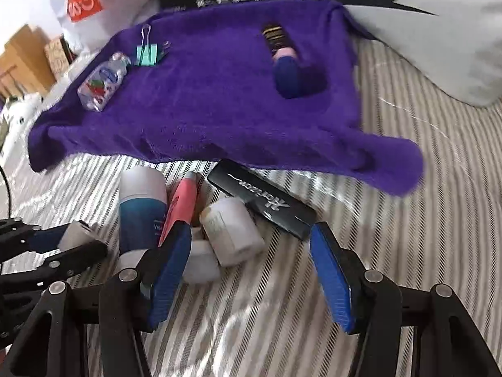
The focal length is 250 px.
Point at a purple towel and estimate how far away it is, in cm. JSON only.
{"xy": [210, 101], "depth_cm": 22.5}
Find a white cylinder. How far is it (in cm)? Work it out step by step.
Position in the image: (232, 233)
Opposite edges: (215, 202), (246, 259)
Size in pixels = √((246 - 215)² + (259 - 202)²) = 65 px
Real size ≈ 3.7 cm
Depth = focal length × real size / size in pixels = 250 × 3.7 / 65 = 14.2 cm
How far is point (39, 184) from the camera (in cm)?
23.4
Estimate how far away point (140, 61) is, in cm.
29.4
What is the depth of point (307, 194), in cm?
16.3
